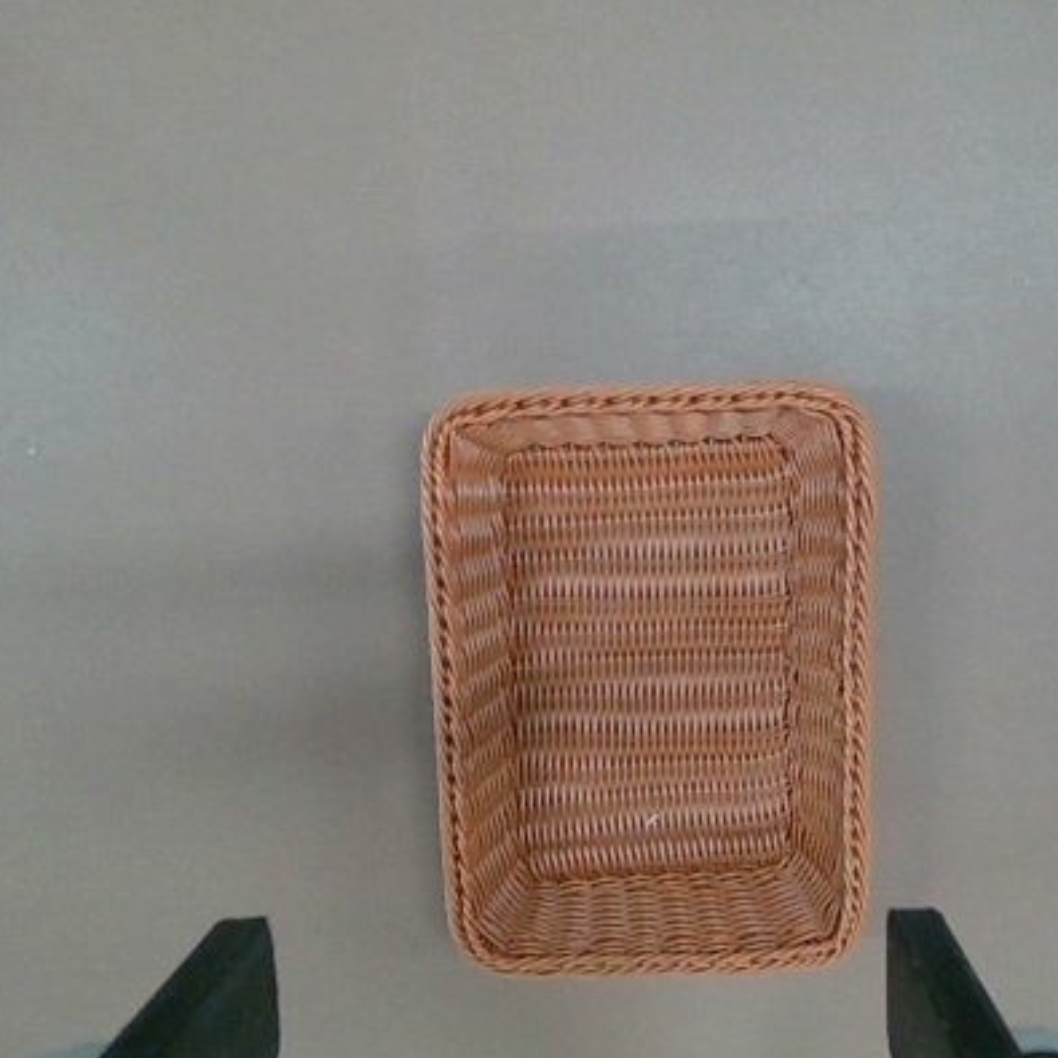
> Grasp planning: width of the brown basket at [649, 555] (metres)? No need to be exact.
0.24
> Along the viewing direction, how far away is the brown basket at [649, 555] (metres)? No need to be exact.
0.62
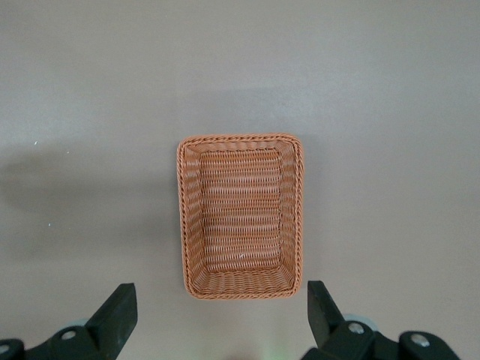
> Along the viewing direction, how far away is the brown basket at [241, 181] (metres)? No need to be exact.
0.62
